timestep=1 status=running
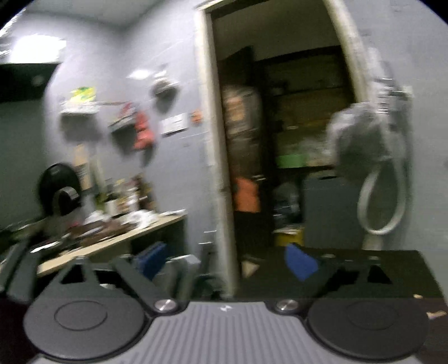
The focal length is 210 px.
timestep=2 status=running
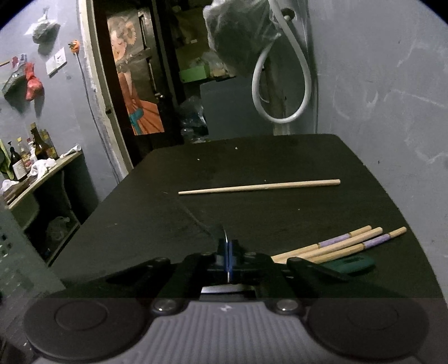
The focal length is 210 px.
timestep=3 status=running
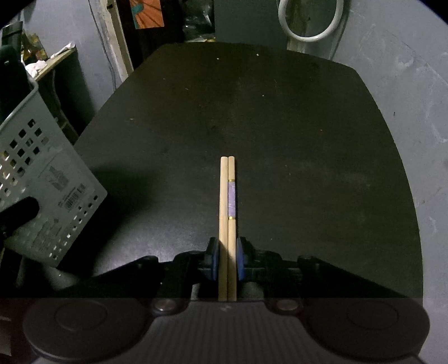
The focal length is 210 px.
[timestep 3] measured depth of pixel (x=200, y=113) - 26 cm
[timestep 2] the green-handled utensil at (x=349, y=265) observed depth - 15 cm
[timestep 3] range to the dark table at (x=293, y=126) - 25 cm
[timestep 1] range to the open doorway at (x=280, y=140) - 205 cm
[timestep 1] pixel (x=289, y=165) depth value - 197 cm
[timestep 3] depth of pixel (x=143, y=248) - 18 cm
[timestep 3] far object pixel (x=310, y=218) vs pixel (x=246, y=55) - pixel (x=246, y=55)
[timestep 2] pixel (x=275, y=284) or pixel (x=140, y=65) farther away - pixel (x=140, y=65)
